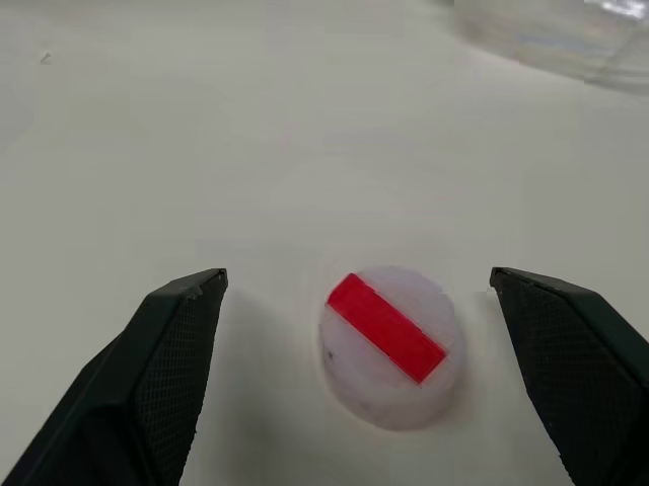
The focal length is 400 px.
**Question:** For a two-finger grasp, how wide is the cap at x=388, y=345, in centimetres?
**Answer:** 3.7

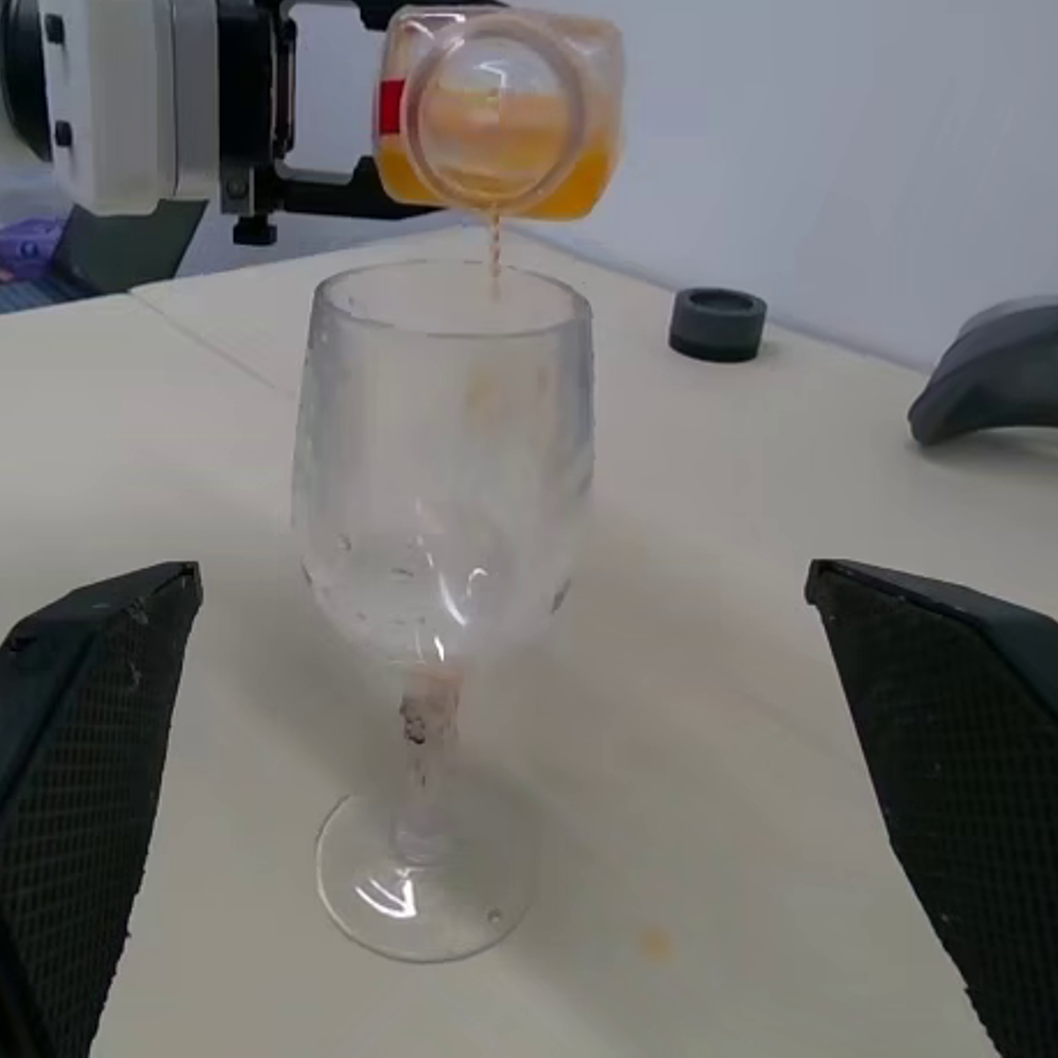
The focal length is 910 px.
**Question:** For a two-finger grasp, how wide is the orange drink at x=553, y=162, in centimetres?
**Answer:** 5.7

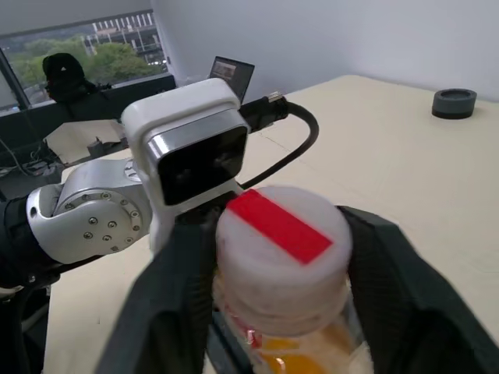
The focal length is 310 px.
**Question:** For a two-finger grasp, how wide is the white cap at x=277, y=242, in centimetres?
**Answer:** 3.5

